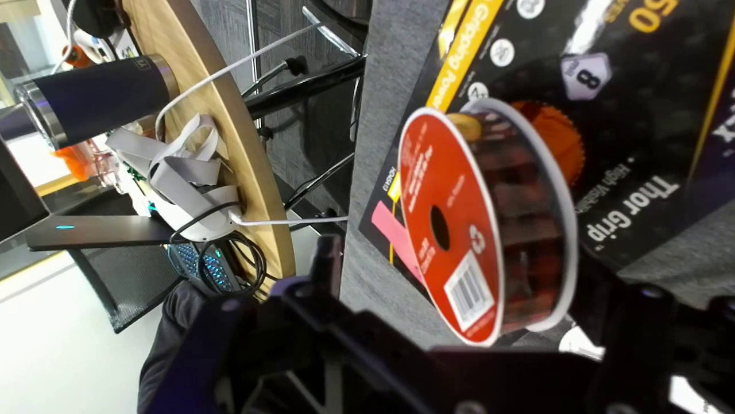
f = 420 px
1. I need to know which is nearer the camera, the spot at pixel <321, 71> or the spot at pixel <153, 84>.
The spot at pixel <153, 84>.
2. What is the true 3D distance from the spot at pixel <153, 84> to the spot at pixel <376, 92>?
38.1 cm.
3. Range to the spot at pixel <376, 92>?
32.8 cm.
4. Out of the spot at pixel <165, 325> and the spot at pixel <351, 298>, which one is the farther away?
The spot at pixel <165, 325>.
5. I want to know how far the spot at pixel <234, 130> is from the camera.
51.7 cm.
